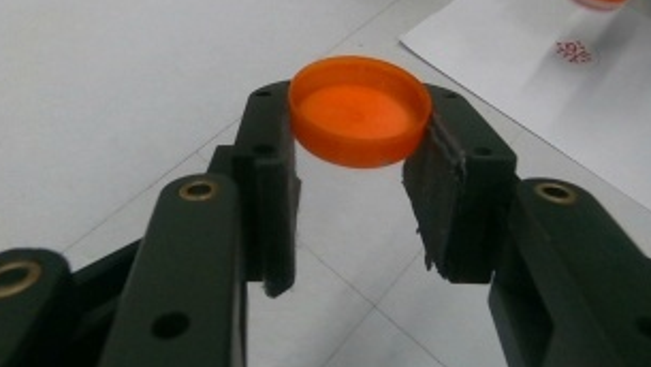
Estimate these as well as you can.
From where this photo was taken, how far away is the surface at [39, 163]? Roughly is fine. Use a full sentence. Seen from the camera, the surface at [39, 163] lies at a depth of 182 mm.
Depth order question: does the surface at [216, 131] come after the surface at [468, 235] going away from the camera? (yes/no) yes
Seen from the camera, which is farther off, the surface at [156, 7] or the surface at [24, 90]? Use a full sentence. Comparing how far the surface at [156, 7] and the surface at [24, 90] are from the camera, the farther is the surface at [156, 7].
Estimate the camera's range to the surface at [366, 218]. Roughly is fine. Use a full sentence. Seen from the camera, the surface at [366, 218] lies at a depth of 171 mm.
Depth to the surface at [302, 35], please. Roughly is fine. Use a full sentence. In this image, the depth of the surface at [302, 35] is roughly 225 mm.
